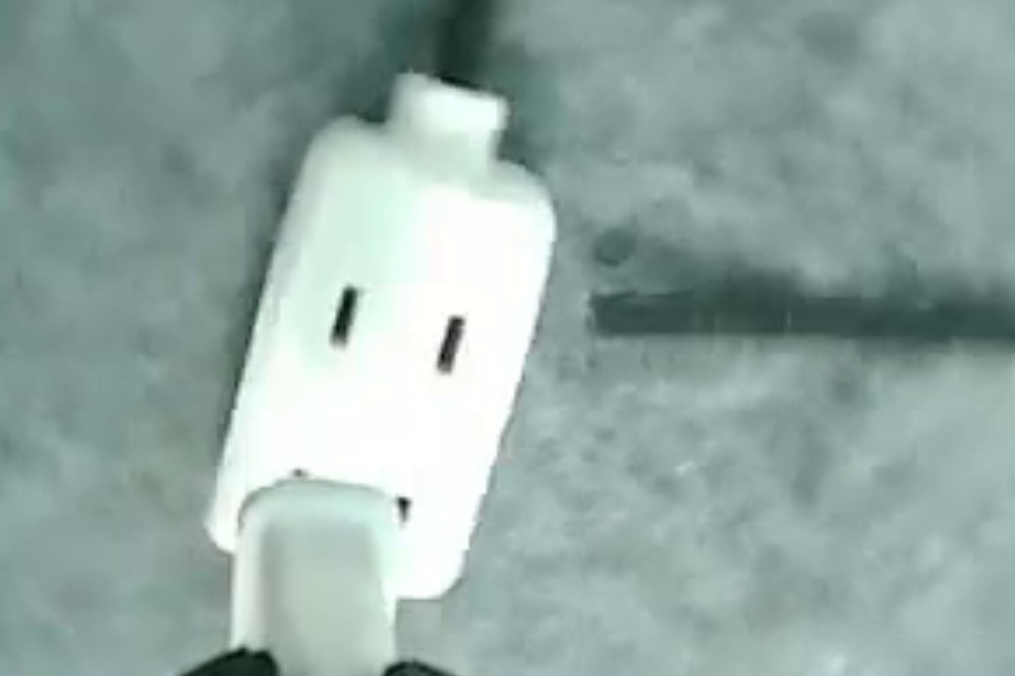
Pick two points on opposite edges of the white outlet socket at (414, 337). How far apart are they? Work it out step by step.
Physical span: about 3.0 cm
Opposite edges: (262, 296), (522, 367)
Apparent span = sqrt((522 - 262)^2 + (367 - 296)^2) = 270 px
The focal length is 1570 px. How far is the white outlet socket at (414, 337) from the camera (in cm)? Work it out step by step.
Depth = focal length * physical span / apparent span = 1570 * 3.0 / 270 = 17.4 cm
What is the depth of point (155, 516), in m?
0.194
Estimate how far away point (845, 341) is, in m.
0.190
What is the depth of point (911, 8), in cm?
17.8
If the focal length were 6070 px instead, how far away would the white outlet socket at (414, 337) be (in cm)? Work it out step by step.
Depth = focal length * physical span / apparent span = 6070 * 3.0 / 270 = 67.4 cm
